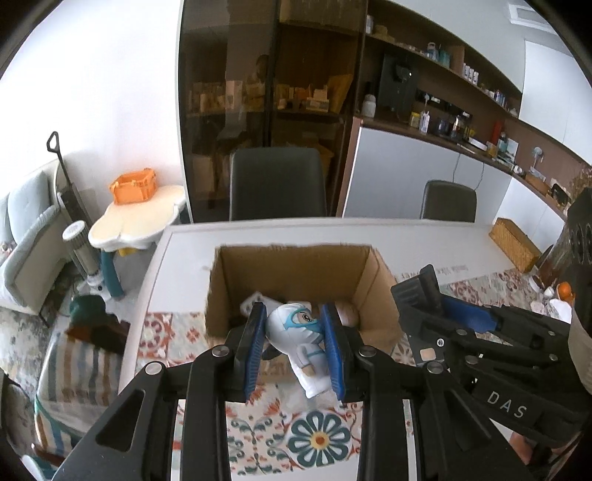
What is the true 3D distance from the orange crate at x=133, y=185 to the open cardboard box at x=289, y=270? 1268 mm
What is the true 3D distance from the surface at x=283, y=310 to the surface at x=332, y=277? 266 mm
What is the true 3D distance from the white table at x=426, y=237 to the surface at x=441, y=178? 759 mm
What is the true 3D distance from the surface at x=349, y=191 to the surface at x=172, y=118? 1153 mm
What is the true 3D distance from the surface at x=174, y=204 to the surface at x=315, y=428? 1261 mm
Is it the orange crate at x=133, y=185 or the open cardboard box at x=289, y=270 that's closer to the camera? The open cardboard box
